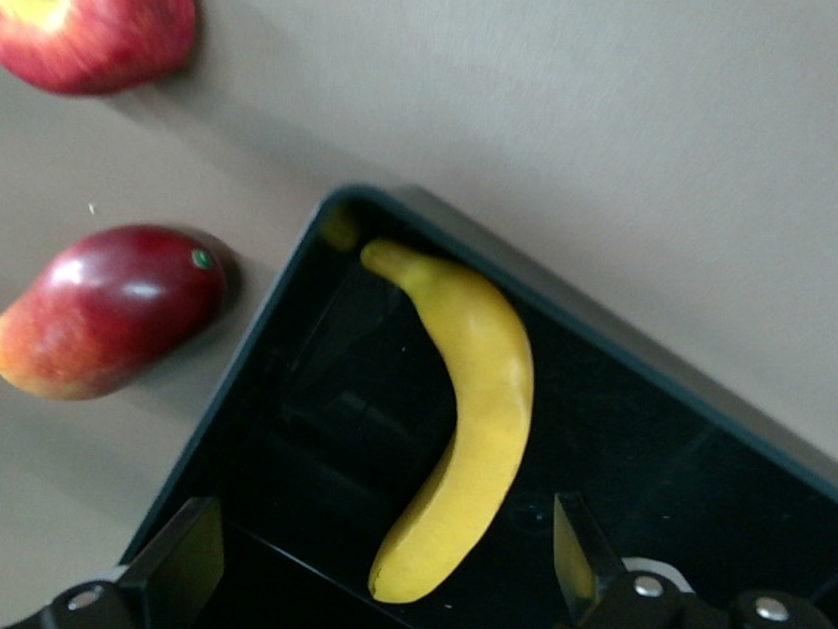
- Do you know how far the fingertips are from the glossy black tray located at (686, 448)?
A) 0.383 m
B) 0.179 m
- B)
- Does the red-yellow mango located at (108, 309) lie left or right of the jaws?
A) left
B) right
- A)
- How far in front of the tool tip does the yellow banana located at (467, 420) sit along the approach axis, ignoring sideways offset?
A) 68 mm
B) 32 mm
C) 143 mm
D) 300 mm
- A)
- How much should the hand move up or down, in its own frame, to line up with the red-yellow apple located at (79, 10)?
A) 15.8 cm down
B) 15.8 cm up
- B)
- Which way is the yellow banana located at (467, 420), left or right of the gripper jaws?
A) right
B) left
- A)
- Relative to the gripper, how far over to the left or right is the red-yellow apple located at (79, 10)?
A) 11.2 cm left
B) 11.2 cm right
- A)
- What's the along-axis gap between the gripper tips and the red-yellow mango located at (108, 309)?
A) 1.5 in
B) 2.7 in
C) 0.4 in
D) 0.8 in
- B)
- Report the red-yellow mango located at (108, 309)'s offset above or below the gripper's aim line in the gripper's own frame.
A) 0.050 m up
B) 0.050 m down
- A)
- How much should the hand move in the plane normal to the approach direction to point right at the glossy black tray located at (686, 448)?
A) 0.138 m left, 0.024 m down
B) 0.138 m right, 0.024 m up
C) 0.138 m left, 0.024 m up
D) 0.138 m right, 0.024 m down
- D)
